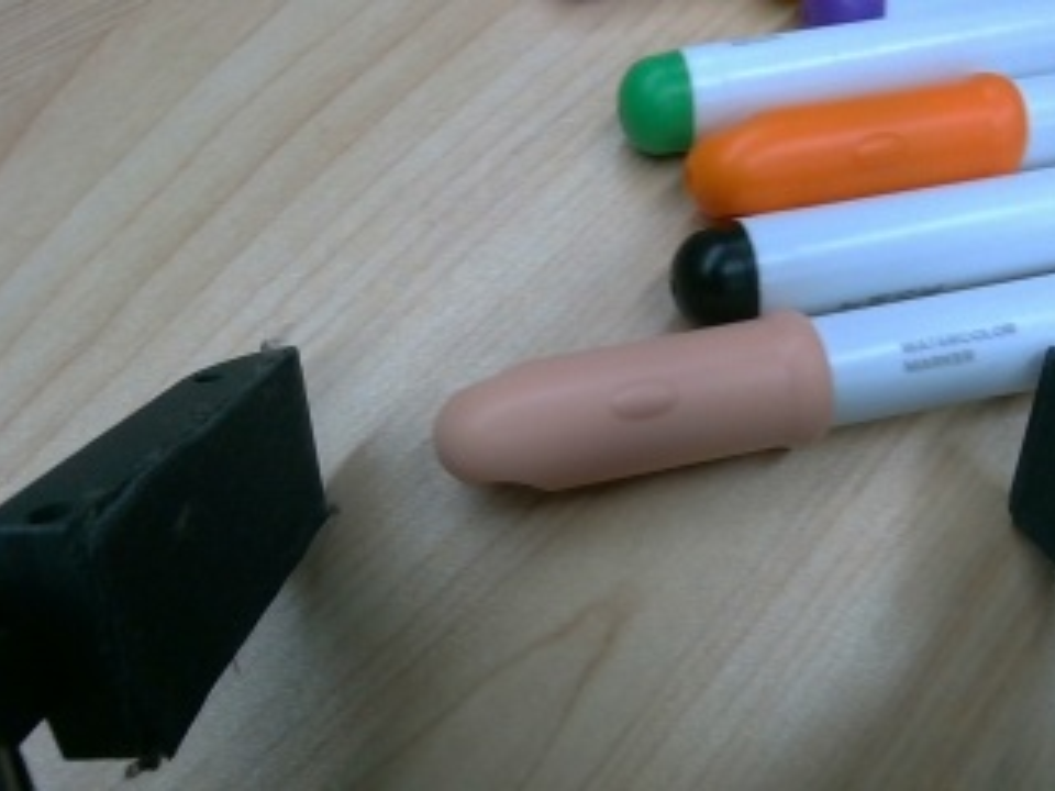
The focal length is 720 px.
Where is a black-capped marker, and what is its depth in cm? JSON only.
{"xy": [984, 232], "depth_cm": 9.3}
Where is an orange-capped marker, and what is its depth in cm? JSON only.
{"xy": [862, 143], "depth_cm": 9.9}
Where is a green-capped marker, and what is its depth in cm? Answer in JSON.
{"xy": [904, 57], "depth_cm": 10.5}
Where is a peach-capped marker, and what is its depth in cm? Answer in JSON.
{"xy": [641, 400], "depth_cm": 8.3}
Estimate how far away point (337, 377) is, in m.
0.100
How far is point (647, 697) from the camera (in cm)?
8.5
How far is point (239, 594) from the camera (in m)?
0.067
